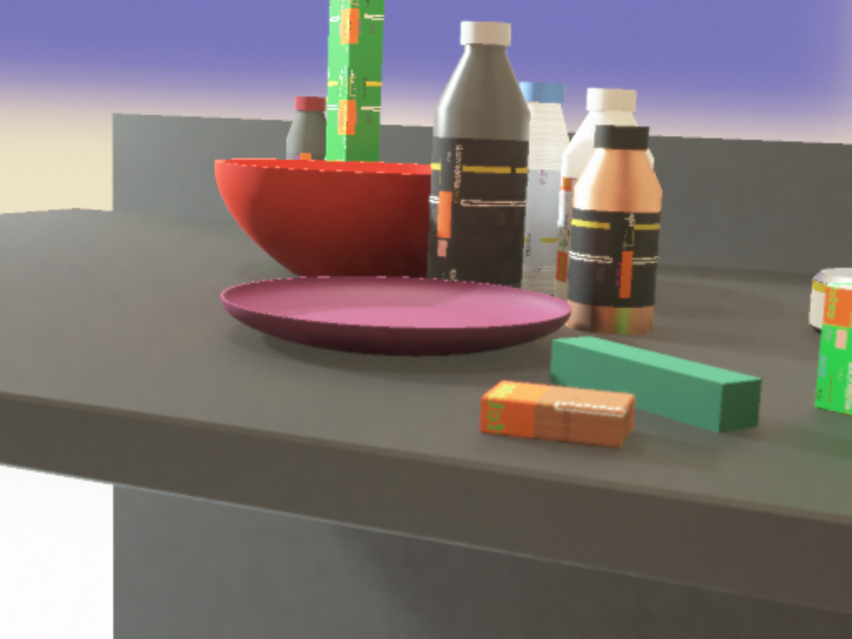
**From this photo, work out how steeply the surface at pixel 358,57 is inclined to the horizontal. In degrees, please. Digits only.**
90

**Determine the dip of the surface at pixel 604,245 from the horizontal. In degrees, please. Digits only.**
90

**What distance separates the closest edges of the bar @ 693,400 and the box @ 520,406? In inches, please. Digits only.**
1.1

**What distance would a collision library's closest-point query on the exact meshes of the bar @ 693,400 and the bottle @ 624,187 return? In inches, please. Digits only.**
4.9

